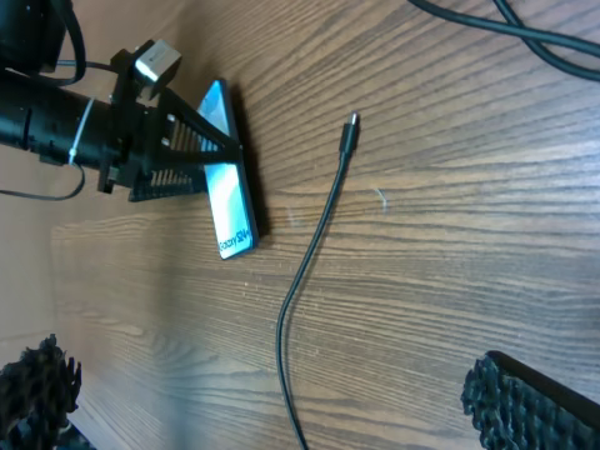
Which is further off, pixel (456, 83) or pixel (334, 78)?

pixel (334, 78)

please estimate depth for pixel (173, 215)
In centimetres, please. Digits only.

47.1

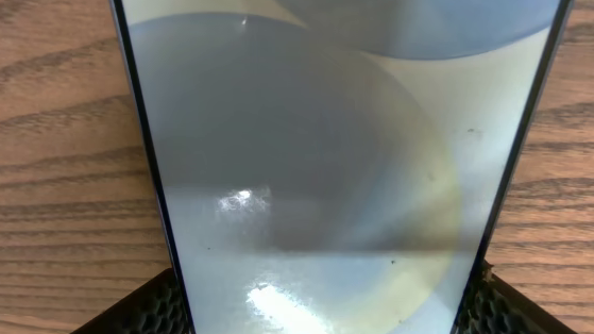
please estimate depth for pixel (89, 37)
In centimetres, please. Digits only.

9.0

